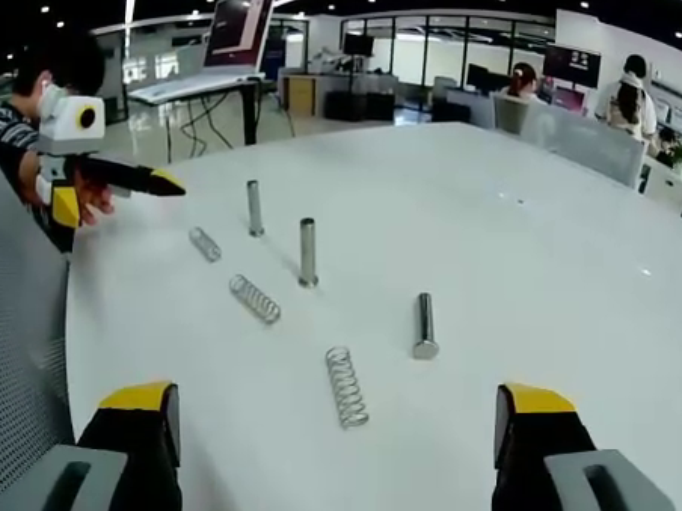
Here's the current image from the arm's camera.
What's the camera-distance offset of the spot at column 322, row 26 beyond the spot at column 189, row 335? Answer in millimetres. Number only.

4454

What's the camera-distance offset of the spot at column 323, row 15 beyond the spot at column 465, row 388? Answer in millimetres. Number only.

4435

What's the camera-distance offset of the spot at column 433, row 151 beyond the spot at column 254, row 490? Answer in millimetres. Number only.

546

Range to the spot at column 448, row 424? Answer in millimetres. Number only.

160

